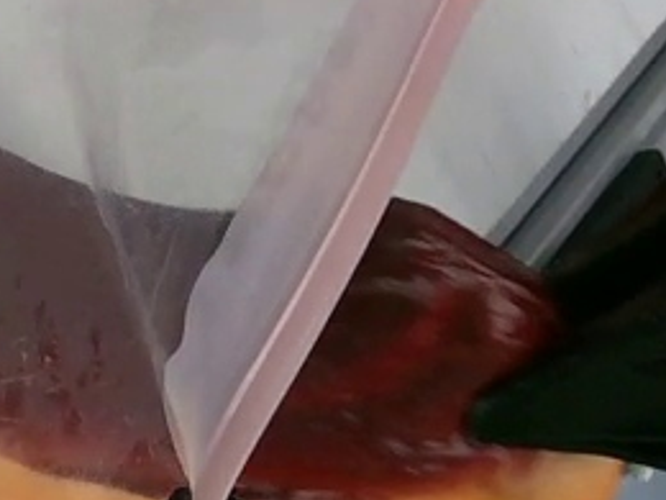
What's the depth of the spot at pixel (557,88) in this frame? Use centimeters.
Roughly 53.9 cm.
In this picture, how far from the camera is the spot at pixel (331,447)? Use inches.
Roughly 7.1 in.
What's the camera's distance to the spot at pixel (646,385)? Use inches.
Roughly 7.4 in.
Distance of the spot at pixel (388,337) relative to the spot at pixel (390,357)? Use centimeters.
Roughly 0.4 cm.
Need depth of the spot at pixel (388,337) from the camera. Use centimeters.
Roughly 18.4 cm.
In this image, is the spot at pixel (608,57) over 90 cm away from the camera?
No.
